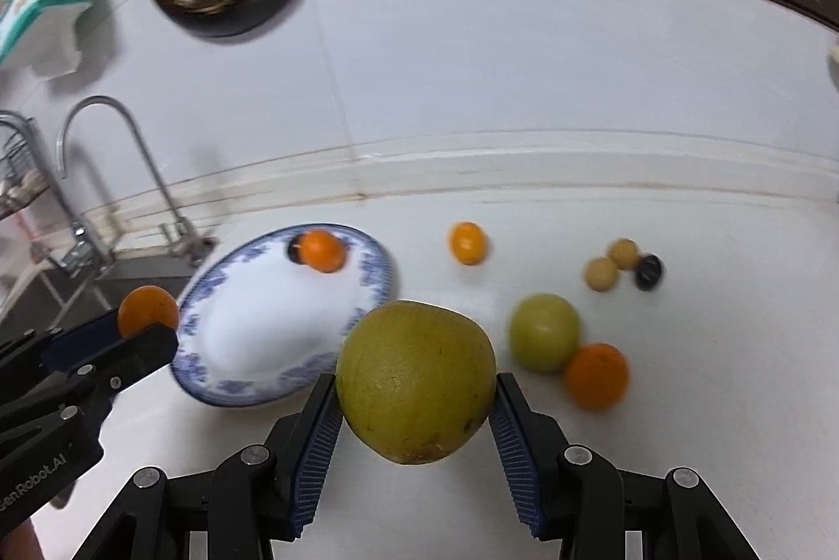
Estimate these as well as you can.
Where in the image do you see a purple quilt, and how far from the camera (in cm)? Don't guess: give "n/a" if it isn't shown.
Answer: n/a
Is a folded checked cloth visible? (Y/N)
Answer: N
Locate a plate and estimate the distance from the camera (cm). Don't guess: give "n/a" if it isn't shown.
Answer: column 260, row 330, 30.4 cm
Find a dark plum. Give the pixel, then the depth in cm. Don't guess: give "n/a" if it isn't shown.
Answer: column 648, row 271, 25.4 cm
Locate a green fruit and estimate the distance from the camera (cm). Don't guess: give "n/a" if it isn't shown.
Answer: column 545, row 332, 21.4 cm
